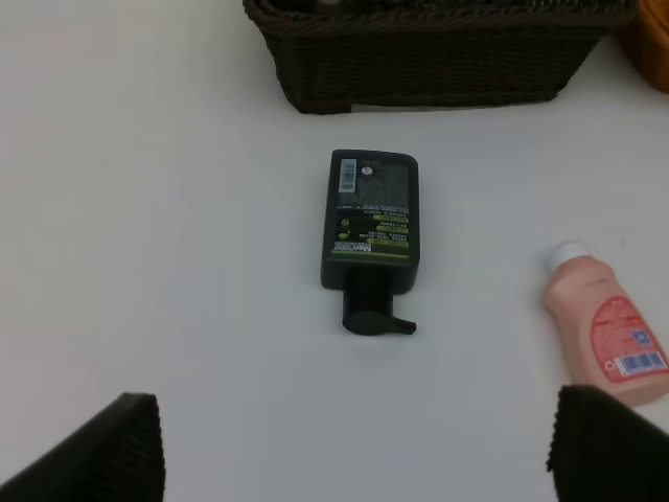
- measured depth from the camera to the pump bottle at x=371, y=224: 16 inches
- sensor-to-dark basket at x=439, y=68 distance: 19 inches
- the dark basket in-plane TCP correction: right: 3 inches and up: 1 inch
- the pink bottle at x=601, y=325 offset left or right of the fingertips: right: 6 inches
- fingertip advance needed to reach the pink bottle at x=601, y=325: 9 inches
